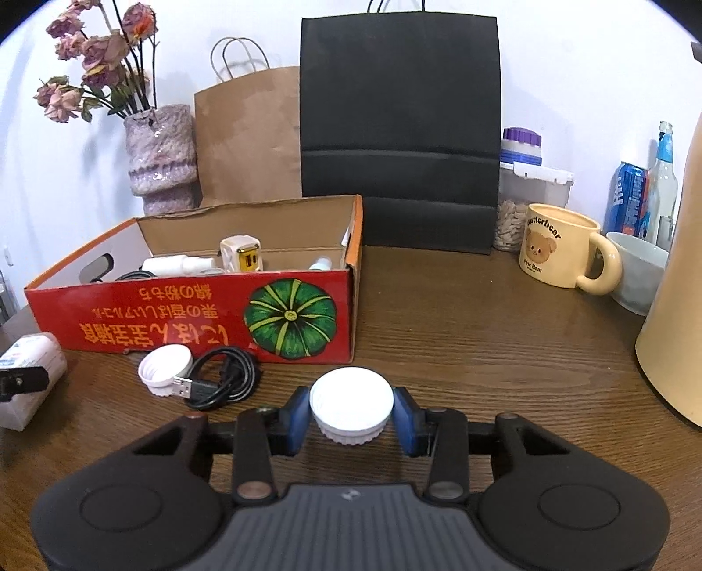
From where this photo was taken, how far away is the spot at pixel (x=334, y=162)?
About 381 mm.

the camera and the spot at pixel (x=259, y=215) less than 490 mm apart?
Yes.

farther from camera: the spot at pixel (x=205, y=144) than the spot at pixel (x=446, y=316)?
Yes.

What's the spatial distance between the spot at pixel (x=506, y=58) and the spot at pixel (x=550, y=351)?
About 445 mm.

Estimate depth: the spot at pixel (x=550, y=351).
About 223 mm.

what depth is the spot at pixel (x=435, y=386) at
About 200 mm.

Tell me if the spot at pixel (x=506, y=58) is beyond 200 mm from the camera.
Yes.

